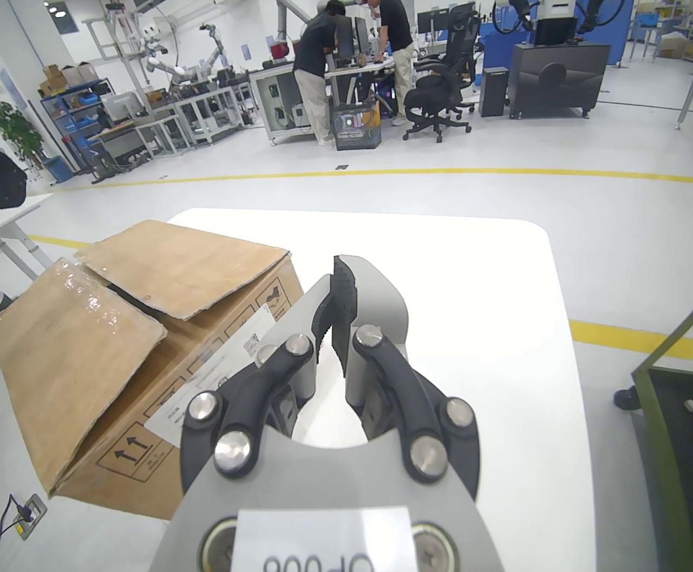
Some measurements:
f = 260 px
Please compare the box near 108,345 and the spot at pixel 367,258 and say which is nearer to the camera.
Looks like the box near 108,345.

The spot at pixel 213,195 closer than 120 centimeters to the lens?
no

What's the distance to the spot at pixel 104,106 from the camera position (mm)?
Depth: 4299 millimeters.

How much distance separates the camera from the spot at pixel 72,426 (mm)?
Looks like 157 millimeters.

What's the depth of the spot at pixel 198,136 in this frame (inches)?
I'd estimate 173.9 inches.

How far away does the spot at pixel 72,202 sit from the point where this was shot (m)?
Approximately 3.608 meters.

